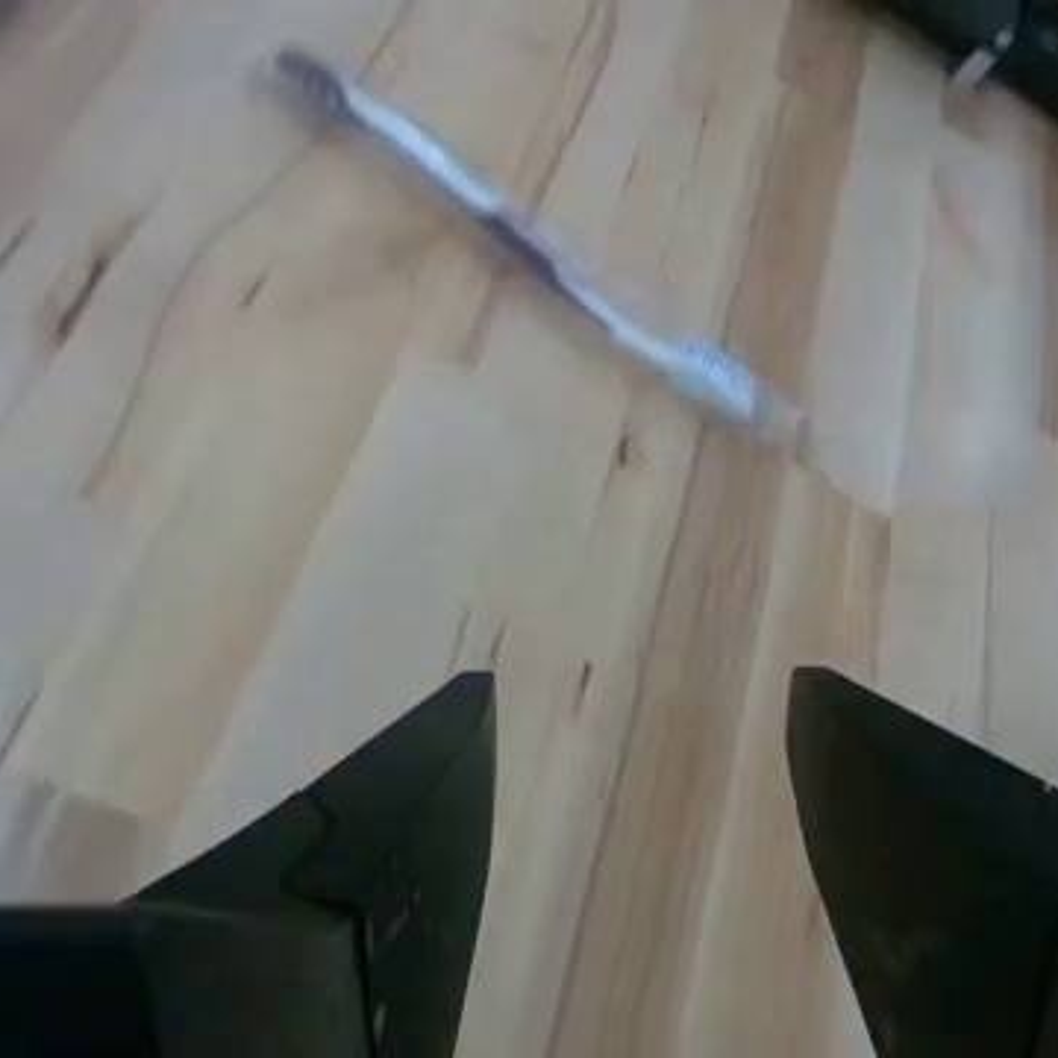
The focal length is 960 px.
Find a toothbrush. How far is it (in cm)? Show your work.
Position in the image: (709, 377)
Endpoints: (277, 59), (793, 439)
Size in pixels = √((793 - 277)² + (439 - 59)²) = 641 px
Real size ≈ 20.8 cm
Depth = focal length × real size / size in pixels = 960 × 20.8 / 641 = 31.2 cm
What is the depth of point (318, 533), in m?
0.25
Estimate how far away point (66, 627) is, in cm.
21.4
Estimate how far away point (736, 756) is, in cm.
27.2
